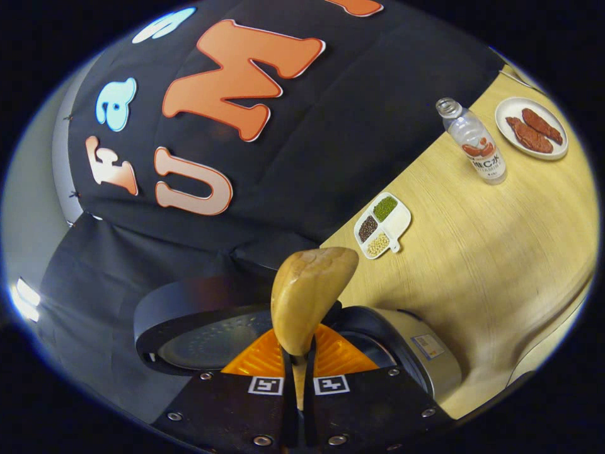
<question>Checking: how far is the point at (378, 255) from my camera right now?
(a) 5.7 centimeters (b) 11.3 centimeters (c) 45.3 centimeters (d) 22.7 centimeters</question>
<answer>c</answer>
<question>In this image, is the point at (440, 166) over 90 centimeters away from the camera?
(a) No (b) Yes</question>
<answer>a</answer>
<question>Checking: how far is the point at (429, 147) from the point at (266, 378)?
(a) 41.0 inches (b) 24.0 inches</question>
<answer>b</answer>
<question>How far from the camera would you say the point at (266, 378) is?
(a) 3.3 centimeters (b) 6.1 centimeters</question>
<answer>b</answer>
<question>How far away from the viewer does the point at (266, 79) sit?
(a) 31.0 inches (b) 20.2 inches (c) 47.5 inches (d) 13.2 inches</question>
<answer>d</answer>
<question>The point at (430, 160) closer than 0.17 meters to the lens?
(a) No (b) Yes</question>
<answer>a</answer>
